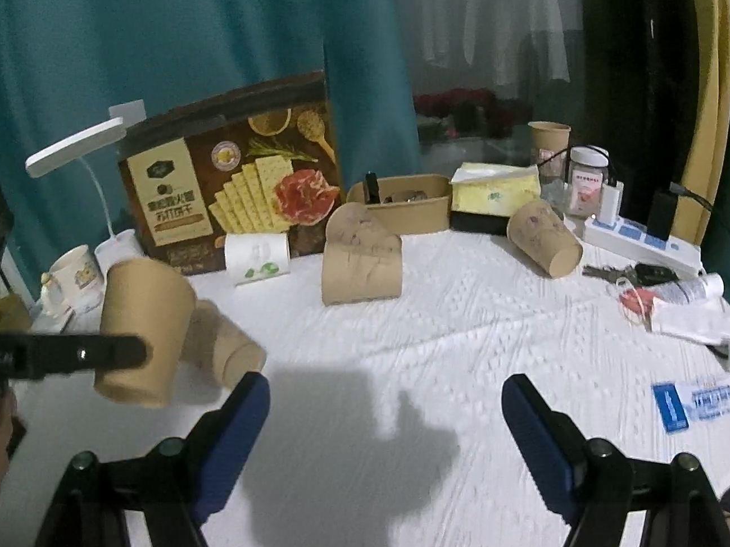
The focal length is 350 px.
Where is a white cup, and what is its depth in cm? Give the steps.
Pixel: (254, 256)
Edges: (255, 233), (258, 279)
Apparent span = √((258 - 255)² + (279 - 233)²) = 46 px
Real span ≈ 6.1 cm
Depth = focal length × real span / apparent span = 350 × 6.1 / 46 = 46.4 cm
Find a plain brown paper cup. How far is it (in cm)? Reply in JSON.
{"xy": [148, 299], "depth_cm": 17.0}
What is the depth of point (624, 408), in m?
0.22
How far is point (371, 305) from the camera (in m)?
0.39
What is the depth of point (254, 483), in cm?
22.1
